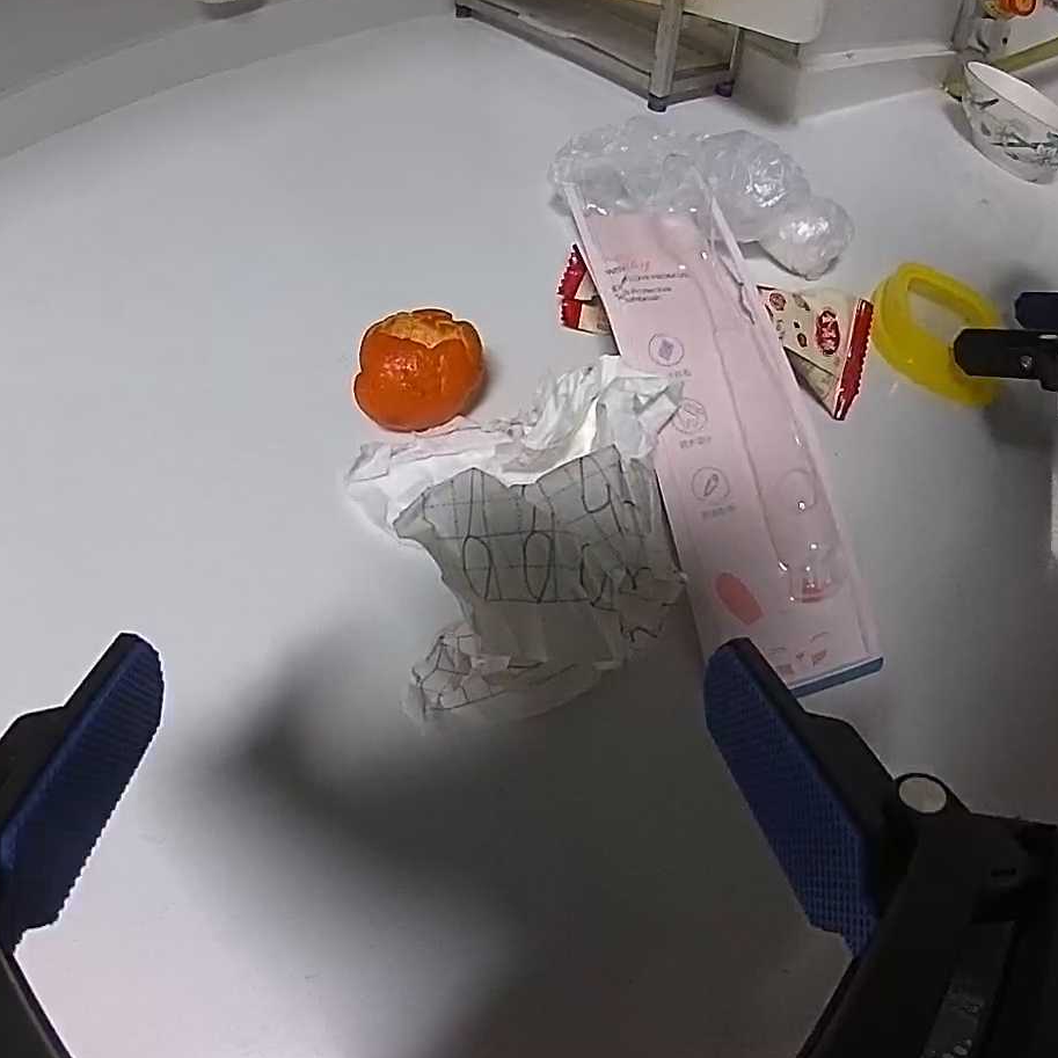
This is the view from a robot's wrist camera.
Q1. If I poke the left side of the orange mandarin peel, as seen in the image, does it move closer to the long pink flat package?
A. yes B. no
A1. A

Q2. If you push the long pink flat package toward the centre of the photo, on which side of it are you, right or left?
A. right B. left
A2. A

